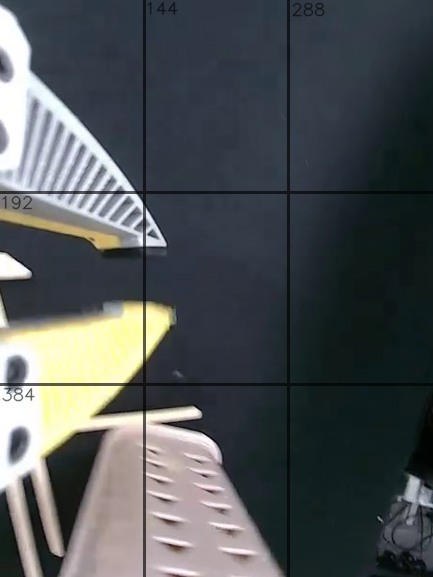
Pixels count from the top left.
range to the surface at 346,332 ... 279 millimeters
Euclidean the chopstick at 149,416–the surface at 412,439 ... 180 millimeters
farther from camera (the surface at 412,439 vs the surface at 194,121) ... The surface at 412,439
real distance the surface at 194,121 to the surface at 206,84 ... 22 millimeters
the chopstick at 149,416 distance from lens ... 259 millimeters
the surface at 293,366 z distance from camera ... 275 millimeters
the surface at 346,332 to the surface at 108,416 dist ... 156 millimeters
